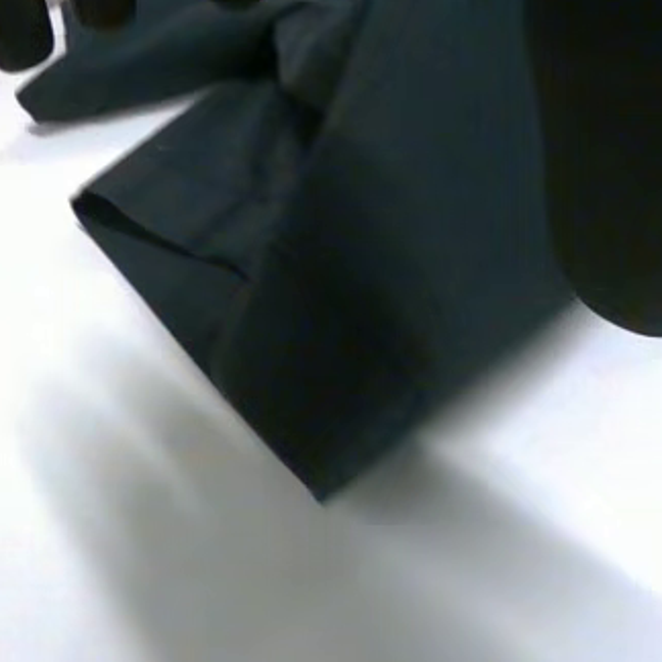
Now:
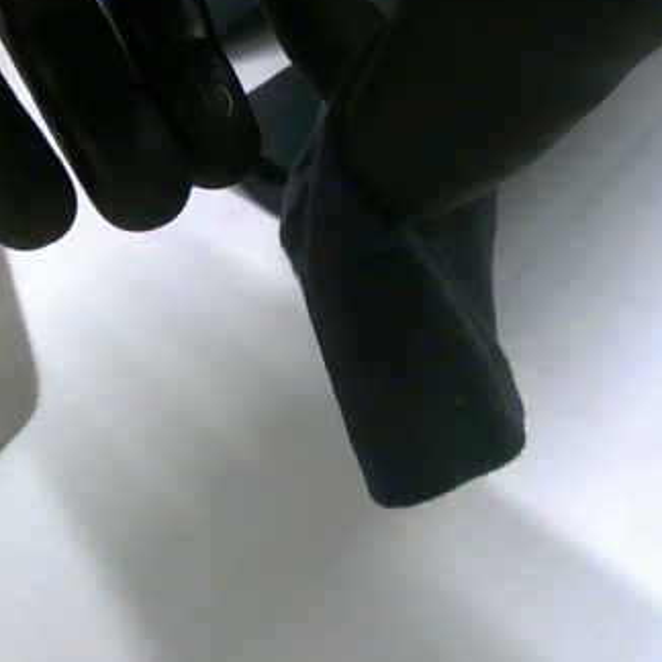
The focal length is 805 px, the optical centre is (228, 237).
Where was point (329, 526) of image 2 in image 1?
[244, 650]
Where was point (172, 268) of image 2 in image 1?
[112, 351]
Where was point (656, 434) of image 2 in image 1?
[579, 564]
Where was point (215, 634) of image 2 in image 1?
out of view
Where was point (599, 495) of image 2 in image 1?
[517, 631]
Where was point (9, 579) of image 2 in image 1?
out of view
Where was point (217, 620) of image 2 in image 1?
out of view
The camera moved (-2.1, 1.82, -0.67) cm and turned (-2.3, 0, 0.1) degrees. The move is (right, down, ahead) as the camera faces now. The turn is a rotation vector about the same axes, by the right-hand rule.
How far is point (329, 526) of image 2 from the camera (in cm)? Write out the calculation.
Same point in image 1: (244, 650)
Lens distortion: small
With the camera's turn undone = (244, 650) rotated by (2.3, 0, -0.1) degrees = (244, 610)
Disparity in x = 244 − 329 = -85 px
Pixels from centre = 244 − 228 = 16 px
Depth = (focal length × move right − pixels from centre × move ahead) / disparity = (805 × (-2.1) − 16 × (-0.67)) / (-85) = (-1690.5 − (-10.72)) / (-85) = -1679.78 / (-85) = 19.8 cm
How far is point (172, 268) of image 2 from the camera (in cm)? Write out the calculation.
Same point in image 1: (112, 351)
Lens distortion: small
With the camera's turn undone = (112, 351) rotated by (2.3, 0, -0.1) degrees = (113, 318)
Disparity in x = 113 − 172 = -59 px
Pixels from centre = 113 − 228 = -115 px
Depth = (focal length × move right − pixels from centre × move ahead) / disparity = (805 × (-2.1) − (-115) × (-0.67)) / (-59) = (-1690.5 − 77.05) / (-59) = -1767.55 / (-59) = 30.0 cm
